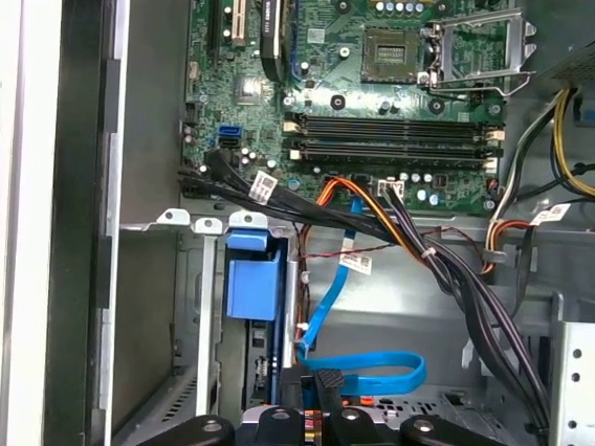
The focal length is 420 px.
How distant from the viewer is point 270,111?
328 millimetres

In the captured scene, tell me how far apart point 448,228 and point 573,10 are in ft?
0.52

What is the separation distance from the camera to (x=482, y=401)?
1.079 feet

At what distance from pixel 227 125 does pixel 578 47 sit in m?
0.23

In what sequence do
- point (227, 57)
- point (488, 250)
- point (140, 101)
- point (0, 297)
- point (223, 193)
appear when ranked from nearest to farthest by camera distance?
point (140, 101) < point (223, 193) < point (488, 250) < point (227, 57) < point (0, 297)

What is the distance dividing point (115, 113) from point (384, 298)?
0.820 feet

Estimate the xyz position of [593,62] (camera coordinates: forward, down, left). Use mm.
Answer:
(260, -99, -182)

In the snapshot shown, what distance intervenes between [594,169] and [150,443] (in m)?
0.36

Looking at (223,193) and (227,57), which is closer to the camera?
(223,193)

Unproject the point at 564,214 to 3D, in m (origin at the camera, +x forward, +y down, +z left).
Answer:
(0.241, -0.005, -0.152)

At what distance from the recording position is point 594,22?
235 millimetres

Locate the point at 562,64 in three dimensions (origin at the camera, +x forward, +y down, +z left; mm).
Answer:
(266, -100, -166)

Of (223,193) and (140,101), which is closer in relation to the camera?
(140,101)

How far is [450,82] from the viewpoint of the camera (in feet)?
1.04

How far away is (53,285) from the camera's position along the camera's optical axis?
0.17 m

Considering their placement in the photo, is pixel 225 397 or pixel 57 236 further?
pixel 225 397

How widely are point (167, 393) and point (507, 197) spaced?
28.2 cm

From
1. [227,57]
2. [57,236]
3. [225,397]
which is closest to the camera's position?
[57,236]

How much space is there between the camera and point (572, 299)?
226 millimetres

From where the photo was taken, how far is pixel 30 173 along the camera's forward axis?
1.168 feet

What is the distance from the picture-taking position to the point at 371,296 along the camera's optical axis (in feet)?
1.13

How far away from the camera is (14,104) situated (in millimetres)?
357

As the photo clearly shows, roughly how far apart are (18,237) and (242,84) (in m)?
0.24
